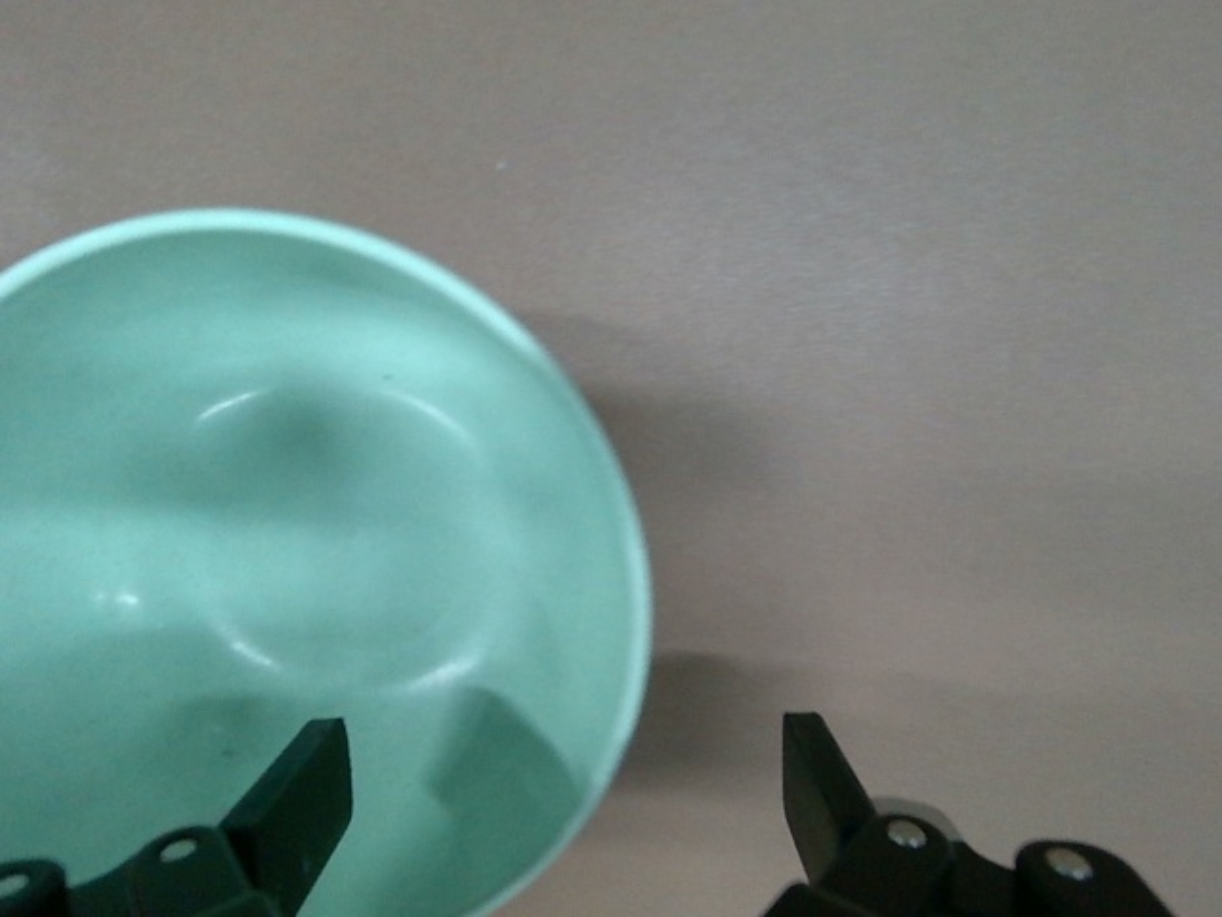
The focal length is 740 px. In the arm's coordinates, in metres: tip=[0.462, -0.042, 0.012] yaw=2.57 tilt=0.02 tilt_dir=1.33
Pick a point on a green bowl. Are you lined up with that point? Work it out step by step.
Green bowl: at (287, 537)
Spot straight below the gripper: (567, 730)
Gap right in the image: about -0.063 m
Gap up in the image: about 0.043 m
Image right, in the arm's axes = (cos(yaw), sin(yaw)) = (cos(2.57), sin(2.57)) = (-0.841, 0.541)
Image up, in the arm's axes = (-sin(yaw), cos(yaw)) = (-0.541, -0.841)
Move = gap right * image right + gap up * image up = -0.063 * (-0.841, 0.541) + 0.043 * (-0.541, -0.841) = (0.030, -0.070) m
New position = tip + move = (0.462, -0.042) + (0.030, -0.070) = (0.492, -0.112) m
Length of the move = sqrt(0.030^2 + (-0.070)^2) = 0.076 m
Lined up (within 0.02 m)? 0.076 >= 0.02, so no
